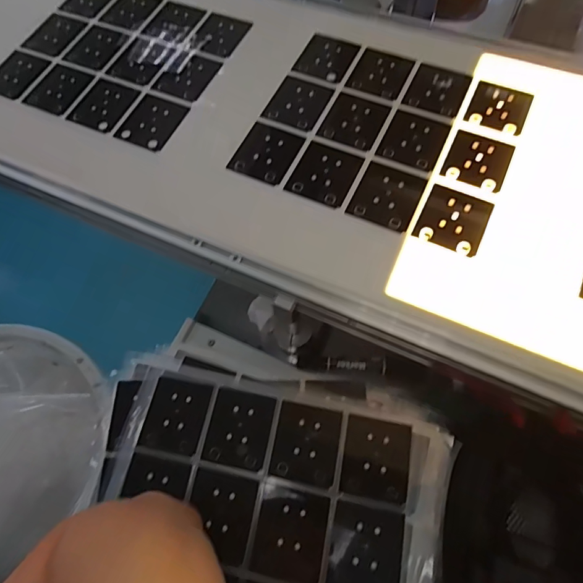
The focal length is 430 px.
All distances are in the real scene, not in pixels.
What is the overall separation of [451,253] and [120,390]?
1.075 feet

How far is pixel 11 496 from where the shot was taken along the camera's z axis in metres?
0.62

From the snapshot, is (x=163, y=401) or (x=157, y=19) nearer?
(x=163, y=401)

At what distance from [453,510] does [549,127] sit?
0.37m

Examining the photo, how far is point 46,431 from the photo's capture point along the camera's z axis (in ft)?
2.12

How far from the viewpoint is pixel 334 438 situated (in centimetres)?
37.8

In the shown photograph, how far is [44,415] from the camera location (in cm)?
64.3

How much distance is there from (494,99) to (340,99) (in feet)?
0.49

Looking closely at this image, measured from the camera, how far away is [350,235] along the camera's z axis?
0.37m

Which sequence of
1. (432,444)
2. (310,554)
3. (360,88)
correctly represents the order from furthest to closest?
1. (360,88)
2. (432,444)
3. (310,554)

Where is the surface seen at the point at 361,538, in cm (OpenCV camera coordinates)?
(5.6, 19.8, 34.5)

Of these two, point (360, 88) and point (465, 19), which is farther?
point (465, 19)

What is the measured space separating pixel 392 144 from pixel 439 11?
531mm

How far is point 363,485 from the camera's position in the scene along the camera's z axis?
14.24 inches

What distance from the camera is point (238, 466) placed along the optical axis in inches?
14.62

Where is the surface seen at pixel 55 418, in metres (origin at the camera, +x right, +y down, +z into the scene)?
(-0.366, 0.197, 0.655)

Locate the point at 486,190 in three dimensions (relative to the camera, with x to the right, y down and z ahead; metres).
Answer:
(0.172, -0.089, 0.384)

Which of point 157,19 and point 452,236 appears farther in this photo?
point 157,19

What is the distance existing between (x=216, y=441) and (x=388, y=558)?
16.7cm

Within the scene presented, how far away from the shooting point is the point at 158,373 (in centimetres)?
41.4

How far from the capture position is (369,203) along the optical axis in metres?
0.38

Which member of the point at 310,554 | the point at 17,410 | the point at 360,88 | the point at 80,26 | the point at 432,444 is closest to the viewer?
the point at 310,554

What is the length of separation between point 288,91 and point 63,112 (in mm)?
235
